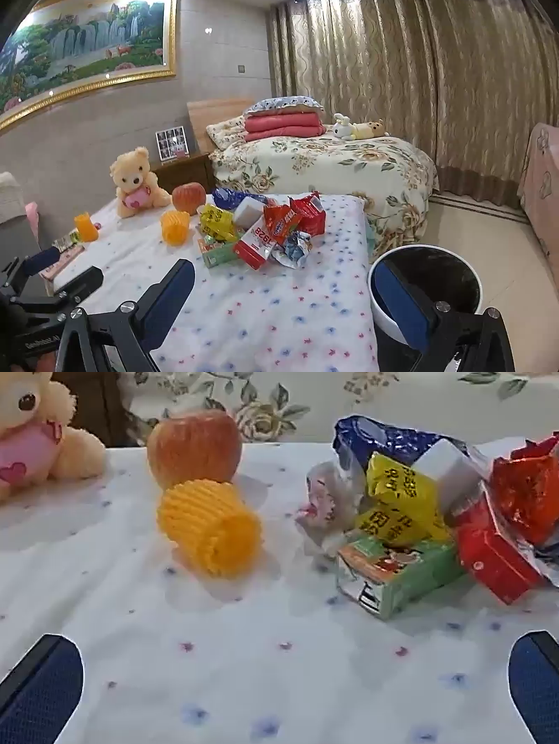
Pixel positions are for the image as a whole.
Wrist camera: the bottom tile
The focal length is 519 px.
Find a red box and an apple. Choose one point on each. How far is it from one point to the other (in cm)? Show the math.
Red box: at (493, 558), depth ≈ 29.9 cm
Apple: at (195, 445), depth ≈ 47.1 cm
Gap across the image ≈ 22.8 cm
Depth gap = 47.1 - 29.9 = 17.2 cm
Total distance = sqrt(gap across the image^2 + depth gap^2) = sqrt(22.8^2 + 17.2^2) = 28.6 cm
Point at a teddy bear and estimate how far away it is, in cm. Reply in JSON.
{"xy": [8, 415], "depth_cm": 45.9}
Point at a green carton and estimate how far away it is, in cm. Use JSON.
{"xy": [396, 570], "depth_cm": 31.0}
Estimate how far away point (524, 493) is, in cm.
33.9
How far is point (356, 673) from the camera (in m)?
0.271
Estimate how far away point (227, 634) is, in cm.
31.5
